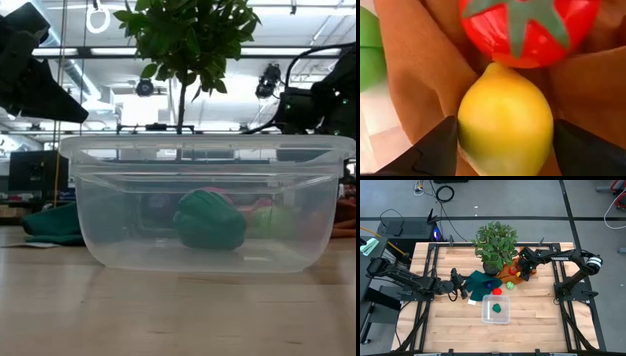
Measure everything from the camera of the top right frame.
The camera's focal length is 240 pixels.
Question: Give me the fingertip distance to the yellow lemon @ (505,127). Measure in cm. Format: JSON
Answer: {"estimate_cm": 2.1}

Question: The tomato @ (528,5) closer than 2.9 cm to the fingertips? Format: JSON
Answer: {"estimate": false}

